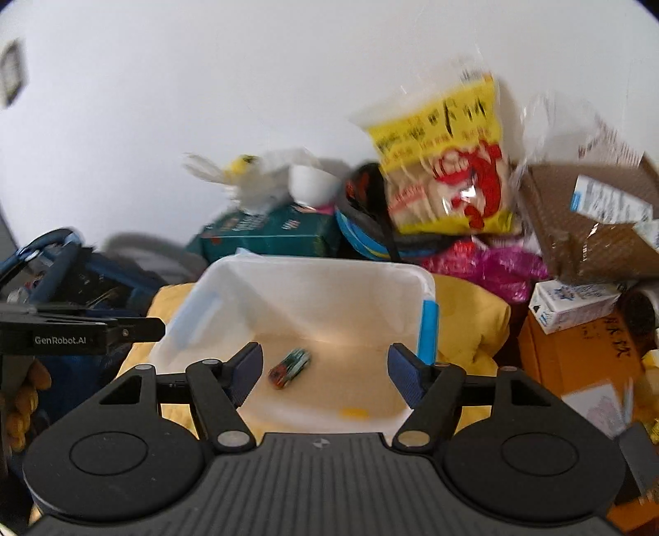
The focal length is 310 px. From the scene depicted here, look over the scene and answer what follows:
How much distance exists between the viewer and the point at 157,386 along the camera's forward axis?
3.02 inches

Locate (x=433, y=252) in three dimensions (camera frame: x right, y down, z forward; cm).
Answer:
(16.8, -4.1, 46.8)

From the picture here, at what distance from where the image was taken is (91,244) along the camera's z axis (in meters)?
1.019

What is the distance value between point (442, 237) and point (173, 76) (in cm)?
68.3

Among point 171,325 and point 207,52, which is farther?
point 207,52

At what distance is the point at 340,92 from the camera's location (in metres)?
0.511

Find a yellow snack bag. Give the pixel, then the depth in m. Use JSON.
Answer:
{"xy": [445, 173], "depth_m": 0.410}

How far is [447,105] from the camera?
41.7 centimetres

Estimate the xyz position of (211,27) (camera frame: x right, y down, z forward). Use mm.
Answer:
(-243, -524, 448)

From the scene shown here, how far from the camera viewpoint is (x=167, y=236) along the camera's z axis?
894 millimetres

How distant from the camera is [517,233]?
39.0cm

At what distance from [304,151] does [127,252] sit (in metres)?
0.874

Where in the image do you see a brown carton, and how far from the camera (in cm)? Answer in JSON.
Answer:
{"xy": [585, 223], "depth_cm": 26.6}

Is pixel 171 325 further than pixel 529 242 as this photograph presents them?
No

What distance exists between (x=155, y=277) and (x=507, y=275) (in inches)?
44.99

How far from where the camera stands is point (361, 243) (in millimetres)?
506

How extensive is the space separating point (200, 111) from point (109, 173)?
0.441 m

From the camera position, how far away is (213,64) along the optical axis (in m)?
0.510
